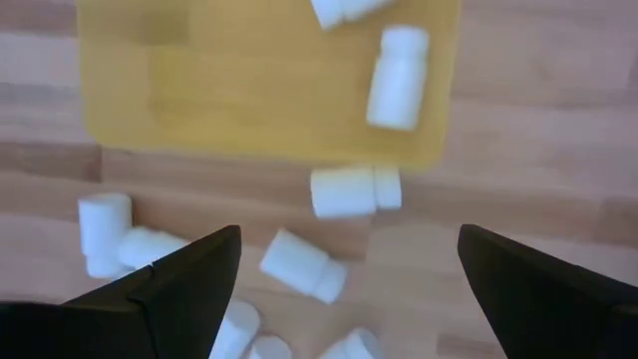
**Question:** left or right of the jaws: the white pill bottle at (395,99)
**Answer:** right

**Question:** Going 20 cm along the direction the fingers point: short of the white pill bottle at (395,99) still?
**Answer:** no

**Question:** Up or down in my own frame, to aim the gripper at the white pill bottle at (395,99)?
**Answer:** up

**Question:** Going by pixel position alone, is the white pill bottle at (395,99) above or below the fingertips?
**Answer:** above

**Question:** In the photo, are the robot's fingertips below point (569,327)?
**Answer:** no

